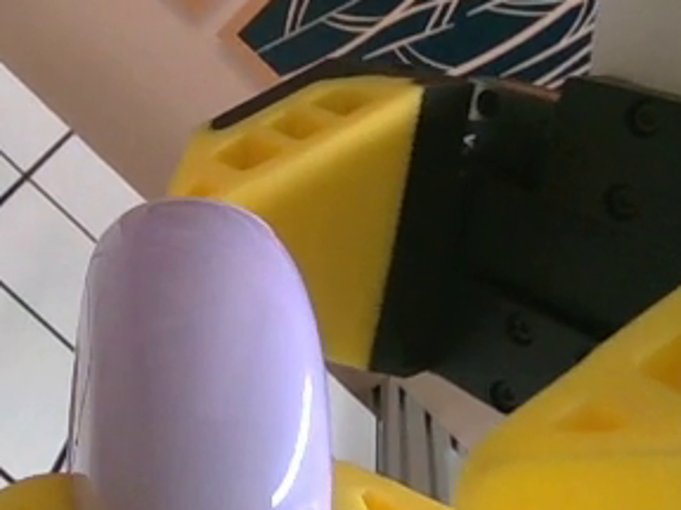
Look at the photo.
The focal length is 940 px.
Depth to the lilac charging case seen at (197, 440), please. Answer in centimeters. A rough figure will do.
Approximately 7 centimeters.
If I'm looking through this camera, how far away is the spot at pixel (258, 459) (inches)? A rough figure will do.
Close to 3 inches.
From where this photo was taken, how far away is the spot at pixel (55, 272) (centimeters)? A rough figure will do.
Roughly 50 centimeters.
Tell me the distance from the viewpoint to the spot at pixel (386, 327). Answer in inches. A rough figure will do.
8 inches from the camera.
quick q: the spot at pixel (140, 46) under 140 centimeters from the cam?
Yes.
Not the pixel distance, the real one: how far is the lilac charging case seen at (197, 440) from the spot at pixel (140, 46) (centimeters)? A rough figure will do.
That's roughly 64 centimeters.
